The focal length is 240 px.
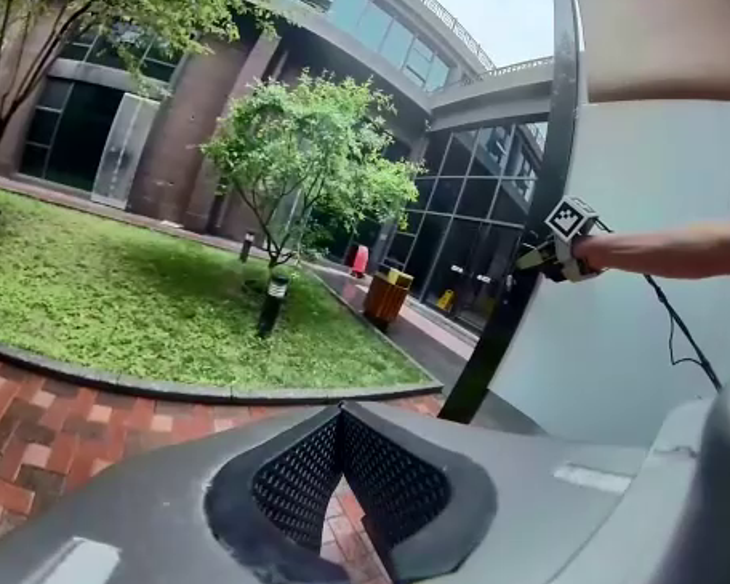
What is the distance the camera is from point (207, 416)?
0.969 m

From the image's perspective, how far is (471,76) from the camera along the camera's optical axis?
4.896 m

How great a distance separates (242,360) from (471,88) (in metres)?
7.319

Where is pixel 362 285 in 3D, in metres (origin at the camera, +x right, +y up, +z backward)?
(-0.052, 0.149, -5.699)

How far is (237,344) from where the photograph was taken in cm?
159.1

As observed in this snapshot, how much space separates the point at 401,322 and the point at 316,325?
1.802 m

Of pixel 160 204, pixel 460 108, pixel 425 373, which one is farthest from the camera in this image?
pixel 460 108

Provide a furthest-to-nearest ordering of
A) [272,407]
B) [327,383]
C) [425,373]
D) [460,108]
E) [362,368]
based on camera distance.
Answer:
[460,108] → [425,373] → [362,368] → [327,383] → [272,407]

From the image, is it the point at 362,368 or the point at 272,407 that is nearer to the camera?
the point at 272,407

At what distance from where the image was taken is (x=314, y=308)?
303.2 centimetres

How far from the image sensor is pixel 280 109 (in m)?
1.969

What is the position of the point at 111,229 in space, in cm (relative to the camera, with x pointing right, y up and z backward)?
(-372.5, 87.2, -235.9)

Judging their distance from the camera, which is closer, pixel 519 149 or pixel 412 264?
pixel 519 149

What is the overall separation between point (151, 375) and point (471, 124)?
24.040 feet

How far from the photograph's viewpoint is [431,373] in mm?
2450

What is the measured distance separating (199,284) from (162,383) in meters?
1.569

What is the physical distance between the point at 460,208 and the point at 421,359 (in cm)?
431.9

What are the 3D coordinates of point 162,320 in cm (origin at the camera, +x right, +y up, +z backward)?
(-143.8, -23.5, -138.0)

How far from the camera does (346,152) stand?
2.097 metres

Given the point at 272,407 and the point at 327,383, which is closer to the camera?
the point at 272,407

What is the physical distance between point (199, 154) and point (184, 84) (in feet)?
5.611

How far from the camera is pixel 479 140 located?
525.8cm

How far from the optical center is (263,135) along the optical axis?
78.60 inches
